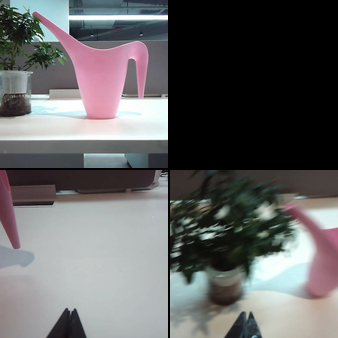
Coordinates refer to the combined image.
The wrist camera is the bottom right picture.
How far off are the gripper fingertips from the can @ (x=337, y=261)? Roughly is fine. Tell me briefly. The can @ (x=337, y=261) is located 277 mm from the end effector's fingertips.
